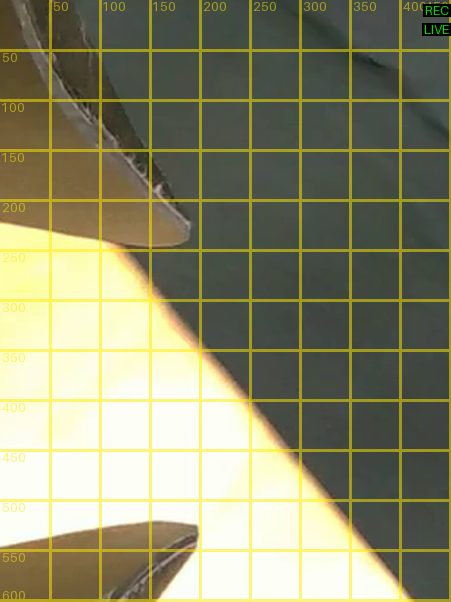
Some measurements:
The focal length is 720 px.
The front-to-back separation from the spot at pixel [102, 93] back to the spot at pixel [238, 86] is 24.4 centimeters.
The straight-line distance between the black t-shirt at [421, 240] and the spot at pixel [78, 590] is 24.2 centimeters.
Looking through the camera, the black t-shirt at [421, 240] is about 30.1 centimeters away.
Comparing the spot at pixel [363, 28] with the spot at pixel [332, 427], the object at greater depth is the spot at pixel [363, 28].
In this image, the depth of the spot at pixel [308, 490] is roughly 27.6 centimeters.
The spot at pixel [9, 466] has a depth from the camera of 30.6 centimeters.
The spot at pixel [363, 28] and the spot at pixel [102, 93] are 27.1 centimeters apart.
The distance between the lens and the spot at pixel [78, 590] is 9.0 centimeters.
